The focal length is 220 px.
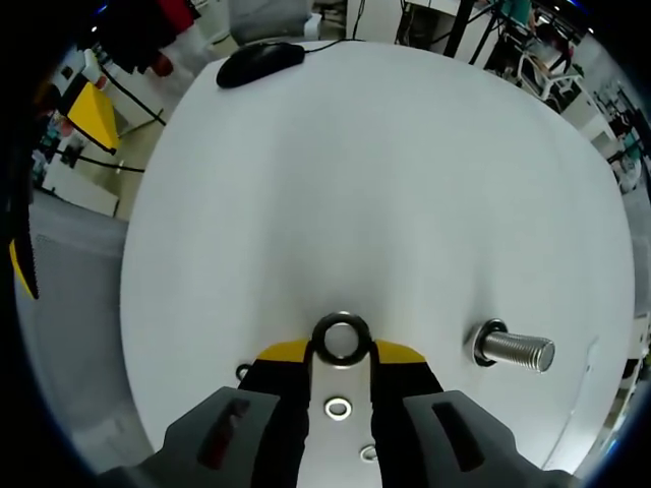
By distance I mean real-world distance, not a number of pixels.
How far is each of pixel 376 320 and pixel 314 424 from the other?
88 millimetres

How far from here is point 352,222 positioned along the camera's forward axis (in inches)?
5.62

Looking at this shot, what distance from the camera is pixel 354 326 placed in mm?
125

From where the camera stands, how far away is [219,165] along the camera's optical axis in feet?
0.512

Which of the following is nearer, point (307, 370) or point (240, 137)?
point (307, 370)

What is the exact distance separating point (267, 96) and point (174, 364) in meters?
0.264

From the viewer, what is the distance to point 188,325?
0.128 metres

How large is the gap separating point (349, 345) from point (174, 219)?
17.0 centimetres

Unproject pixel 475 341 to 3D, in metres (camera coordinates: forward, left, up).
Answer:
(0.110, -0.093, -0.061)

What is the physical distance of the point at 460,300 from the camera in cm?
13.0

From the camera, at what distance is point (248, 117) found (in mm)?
167

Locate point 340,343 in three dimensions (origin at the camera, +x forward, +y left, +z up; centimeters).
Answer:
(12.6, -0.4, -5.9)

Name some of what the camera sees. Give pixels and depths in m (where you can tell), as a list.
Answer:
- white table (336, 173): 0.151 m
- large steel washer (341, 339): 0.126 m
- threaded upright bolt (516, 352)

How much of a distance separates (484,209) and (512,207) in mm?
39

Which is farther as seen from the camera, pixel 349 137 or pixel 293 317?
pixel 349 137

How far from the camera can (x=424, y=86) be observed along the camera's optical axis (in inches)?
6.94

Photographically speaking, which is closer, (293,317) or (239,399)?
(239,399)

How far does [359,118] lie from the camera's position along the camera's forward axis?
0.163 meters
